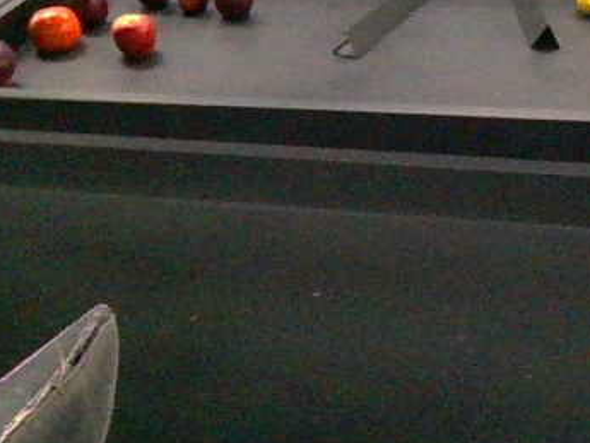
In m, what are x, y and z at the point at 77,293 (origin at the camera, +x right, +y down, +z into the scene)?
(-0.222, 0.073, 0.721)

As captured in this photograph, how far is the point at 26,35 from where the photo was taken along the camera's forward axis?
4.171 feet

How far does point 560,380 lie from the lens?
0.59 m

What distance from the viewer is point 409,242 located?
2.483 feet

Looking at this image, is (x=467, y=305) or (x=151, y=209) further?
(x=151, y=209)

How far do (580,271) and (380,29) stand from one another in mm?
670

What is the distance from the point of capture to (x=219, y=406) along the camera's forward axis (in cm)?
59.6

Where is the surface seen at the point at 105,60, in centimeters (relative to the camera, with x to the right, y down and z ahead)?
(-32.4, -27.7, 117.6)

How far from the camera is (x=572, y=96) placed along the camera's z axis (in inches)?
39.02

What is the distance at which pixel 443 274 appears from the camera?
70.9 cm

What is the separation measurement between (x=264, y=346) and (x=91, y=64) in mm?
725

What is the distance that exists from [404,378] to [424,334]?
0.190 feet

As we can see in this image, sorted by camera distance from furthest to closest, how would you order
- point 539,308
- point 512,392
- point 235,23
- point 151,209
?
point 235,23 > point 151,209 > point 539,308 > point 512,392

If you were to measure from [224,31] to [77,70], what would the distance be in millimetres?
278

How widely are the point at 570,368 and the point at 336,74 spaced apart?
0.64 metres

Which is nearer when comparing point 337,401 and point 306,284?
point 337,401

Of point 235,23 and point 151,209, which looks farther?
point 235,23

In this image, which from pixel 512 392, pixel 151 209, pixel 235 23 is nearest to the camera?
pixel 512 392

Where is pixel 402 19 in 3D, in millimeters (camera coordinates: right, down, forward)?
(207, -387, 1275)

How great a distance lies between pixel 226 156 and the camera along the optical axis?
0.80 m

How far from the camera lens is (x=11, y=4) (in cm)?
125.3

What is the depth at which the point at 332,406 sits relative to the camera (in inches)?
23.14

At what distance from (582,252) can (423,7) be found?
761mm
